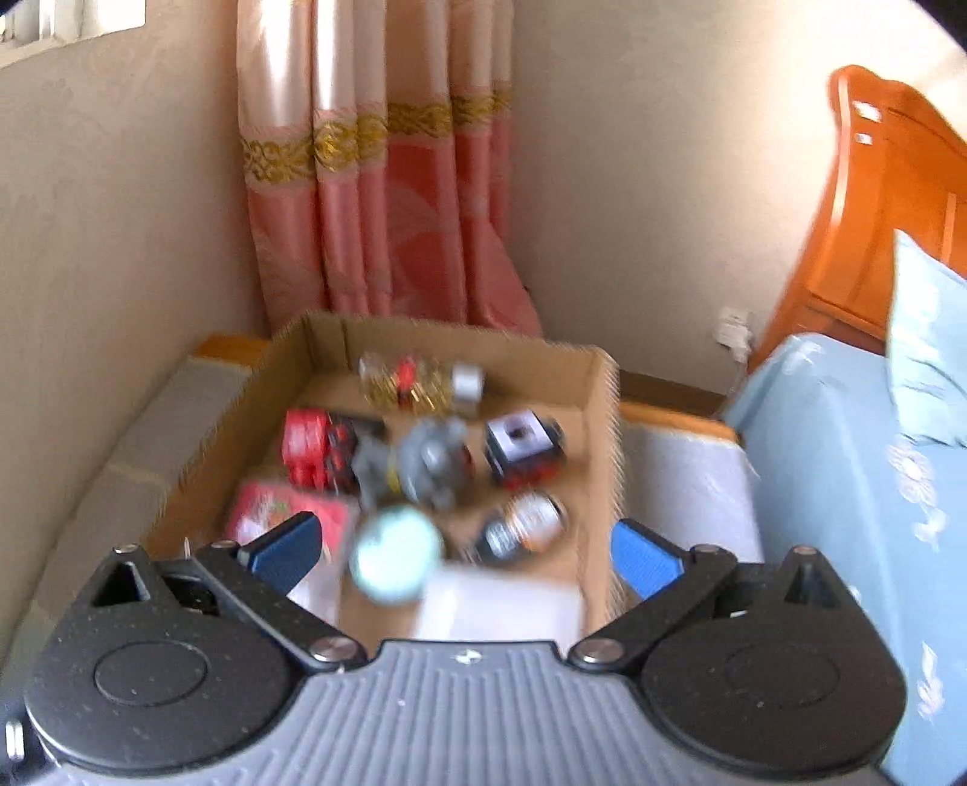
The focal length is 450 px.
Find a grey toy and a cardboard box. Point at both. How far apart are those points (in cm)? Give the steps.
Grey toy: pixel (431, 465), depth ≈ 26.0 cm
Cardboard box: pixel (307, 367), depth ≈ 36.9 cm
Offset across the image ≈ 13.6 cm
Depth offset = 36.9 - 26.0 = 10.9 cm
Straight-line distance = √(offset across the image² + depth offset²) = √(13.6² + 10.9²) = 17.4 cm
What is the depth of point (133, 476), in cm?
30.1
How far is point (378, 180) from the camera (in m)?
0.439
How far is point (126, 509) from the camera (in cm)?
27.9
